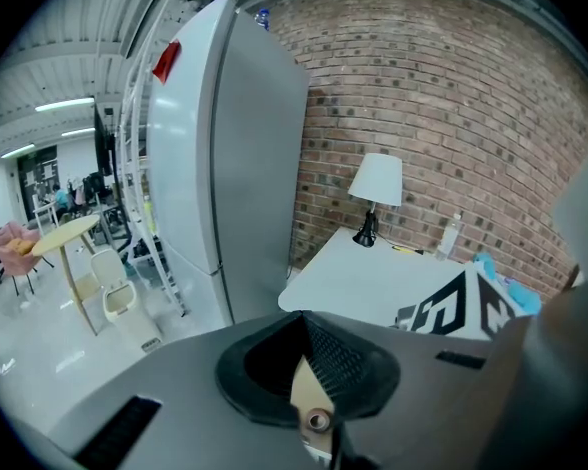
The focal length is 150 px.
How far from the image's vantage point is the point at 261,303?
0.818 metres

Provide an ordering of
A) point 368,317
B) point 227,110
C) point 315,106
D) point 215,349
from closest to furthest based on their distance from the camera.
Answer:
1. point 215,349
2. point 368,317
3. point 227,110
4. point 315,106

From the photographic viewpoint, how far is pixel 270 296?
2.959 ft

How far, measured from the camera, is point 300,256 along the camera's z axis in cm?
101.0

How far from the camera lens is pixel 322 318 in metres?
0.093

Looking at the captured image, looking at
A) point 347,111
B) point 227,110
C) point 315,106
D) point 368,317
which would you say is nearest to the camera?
point 368,317

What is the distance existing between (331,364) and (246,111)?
55.6 centimetres

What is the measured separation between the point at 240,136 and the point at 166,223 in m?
0.449

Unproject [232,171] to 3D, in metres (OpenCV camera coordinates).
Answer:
(-0.182, -0.187, 0.412)

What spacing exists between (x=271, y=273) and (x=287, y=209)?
1.188 feet

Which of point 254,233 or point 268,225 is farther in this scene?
point 268,225

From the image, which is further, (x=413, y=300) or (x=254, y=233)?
(x=254, y=233)

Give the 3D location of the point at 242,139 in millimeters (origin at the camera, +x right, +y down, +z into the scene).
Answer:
(-155, -285, 398)

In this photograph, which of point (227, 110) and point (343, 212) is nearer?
point (227, 110)

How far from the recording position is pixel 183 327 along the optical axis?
83.9 cm

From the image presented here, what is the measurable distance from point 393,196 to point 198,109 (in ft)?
2.051

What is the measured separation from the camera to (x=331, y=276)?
0.412 m

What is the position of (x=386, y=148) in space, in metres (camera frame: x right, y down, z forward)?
(0.418, -0.396, 0.566)

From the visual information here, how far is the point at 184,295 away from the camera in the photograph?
750 mm

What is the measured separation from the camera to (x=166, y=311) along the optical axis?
2.972 ft

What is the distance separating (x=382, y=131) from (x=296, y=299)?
2.511ft

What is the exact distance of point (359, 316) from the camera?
290 mm

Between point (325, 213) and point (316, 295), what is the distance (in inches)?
22.19
